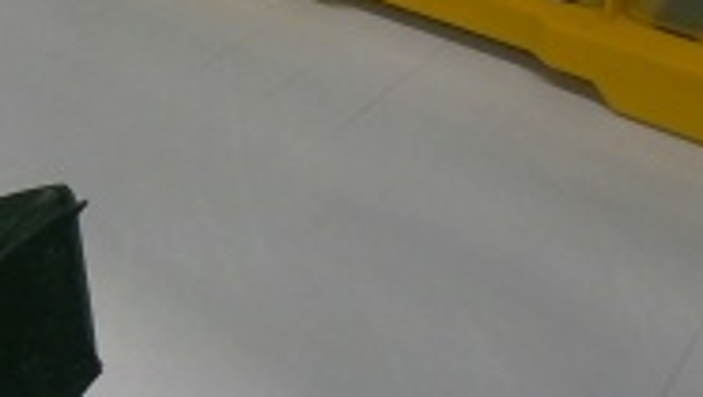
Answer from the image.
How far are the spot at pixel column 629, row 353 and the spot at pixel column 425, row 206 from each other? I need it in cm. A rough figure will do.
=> 7
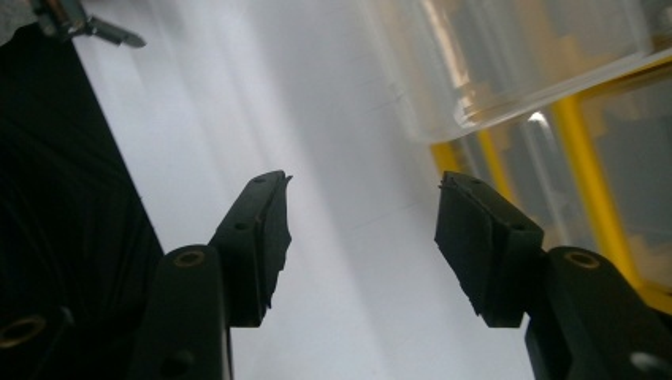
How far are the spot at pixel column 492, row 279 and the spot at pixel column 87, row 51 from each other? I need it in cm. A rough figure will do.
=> 46
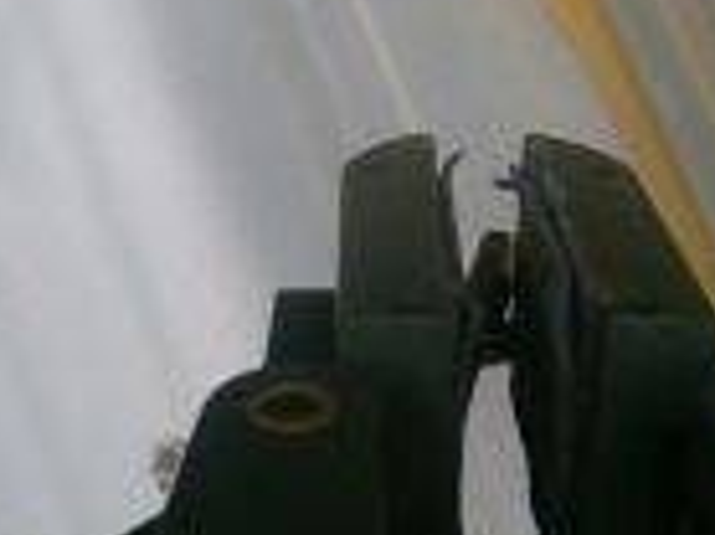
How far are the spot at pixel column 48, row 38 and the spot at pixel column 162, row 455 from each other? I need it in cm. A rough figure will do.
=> 16
